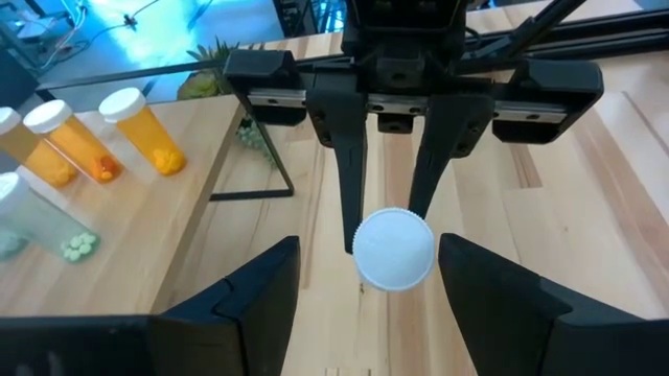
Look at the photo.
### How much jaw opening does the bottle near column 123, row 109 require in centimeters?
Around 2.3 cm.

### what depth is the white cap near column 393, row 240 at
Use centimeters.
Around 10.8 cm.

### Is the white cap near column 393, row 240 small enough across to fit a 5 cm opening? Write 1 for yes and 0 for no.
1

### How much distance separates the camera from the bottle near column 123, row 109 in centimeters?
Around 20.6 cm.

